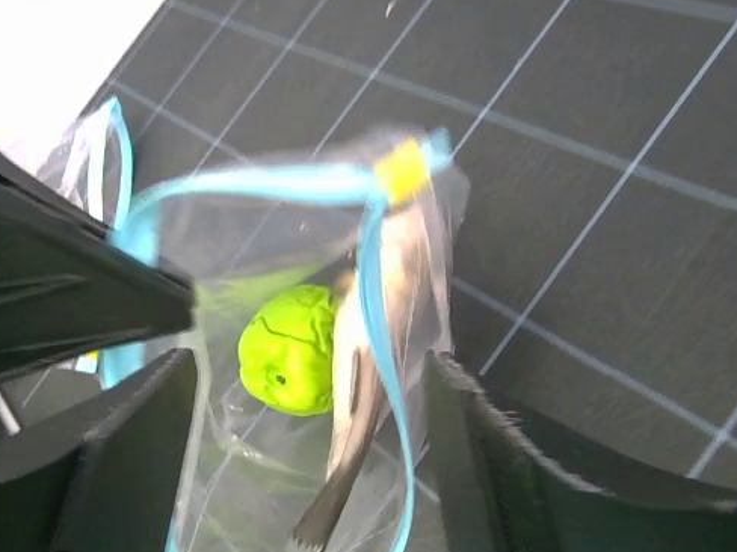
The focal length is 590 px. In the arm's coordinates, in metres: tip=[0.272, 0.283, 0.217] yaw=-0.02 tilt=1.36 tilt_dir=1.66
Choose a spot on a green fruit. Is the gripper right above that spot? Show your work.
Green fruit: at (287, 341)
Spot straight below the gripper: (494, 482)
Gap right in the picture ≈ -0.068 m
Gap up in the picture ≈ 0.058 m
Picture right, in the arm's axes = (cos(yaw), sin(yaw)) = (cos(-0.02), sin(-0.02)) = (1.000, -0.020)
Picture up, in the arm's axes = (-sin(yaw), cos(yaw)) = (0.020, 1.000)
Move = gap right · picture right + gap up · picture up = -0.068 · (1.000, -0.020) + 0.058 · (0.020, 1.000) = (-0.067, 0.059) m
New position = tip + move = (0.272, 0.283) + (-0.067, 0.059) = (0.205, 0.342) m
Distance to move = √((-0.067)² + 0.059²) = 0.089 m
Lined up (within 0.02 m)? 0.089 ≥ 0.02, so no
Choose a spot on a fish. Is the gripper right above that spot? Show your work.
Fish: at (361, 403)
Spot straight below the gripper: (494, 482)
Gap right in the picture ≈ -0.020 m
Gap up in the picture ≈ 0.015 m
Picture right, in the arm's axes = (cos(yaw), sin(yaw)) = (cos(-0.02), sin(-0.02)) = (1.000, -0.020)
Picture up, in the arm's axes = (-sin(yaw), cos(yaw)) = (0.020, 1.000)
Move = gap right · picture right + gap up · picture up = -0.020 · (1.000, -0.020) + 0.015 · (0.020, 1.000) = (-0.020, 0.015) m
New position = tip + move = (0.272, 0.283) + (-0.020, 0.015) = (0.252, 0.298) m
Distance to move = √((-0.020)² + 0.015²) = 0.025 m
Lined up (within 0.02 m)? 0.025 ≥ 0.02, so no
